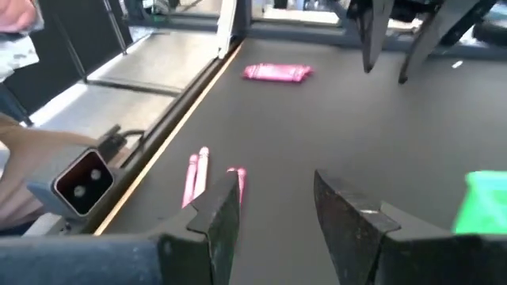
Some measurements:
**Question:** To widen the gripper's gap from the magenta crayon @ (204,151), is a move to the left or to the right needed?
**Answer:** right

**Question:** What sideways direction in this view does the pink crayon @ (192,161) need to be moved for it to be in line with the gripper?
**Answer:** right

